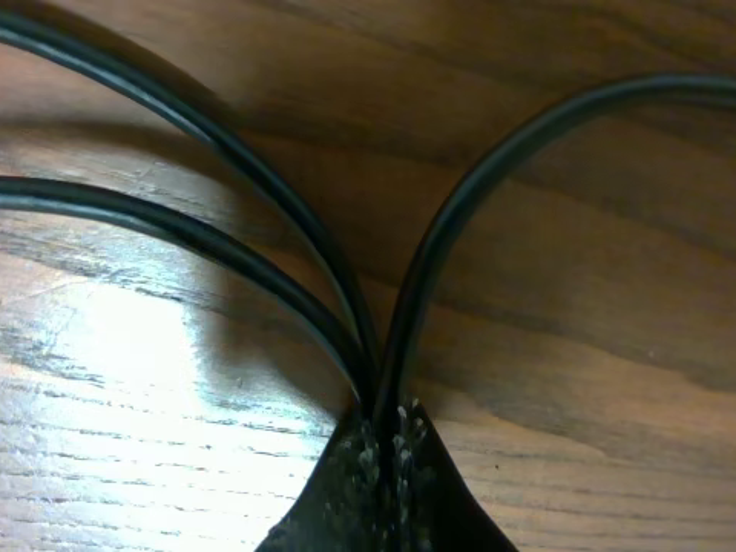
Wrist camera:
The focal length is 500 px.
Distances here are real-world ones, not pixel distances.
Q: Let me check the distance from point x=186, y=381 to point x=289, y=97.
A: About 5.4 cm
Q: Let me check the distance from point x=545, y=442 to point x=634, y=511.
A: About 3.2 cm
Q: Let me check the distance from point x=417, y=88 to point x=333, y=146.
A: About 1.6 cm
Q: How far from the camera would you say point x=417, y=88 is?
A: About 7.8 cm
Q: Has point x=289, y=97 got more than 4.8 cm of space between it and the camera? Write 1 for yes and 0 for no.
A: 1
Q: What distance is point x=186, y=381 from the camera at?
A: About 9.2 cm
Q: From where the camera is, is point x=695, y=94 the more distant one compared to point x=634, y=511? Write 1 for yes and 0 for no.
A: 0
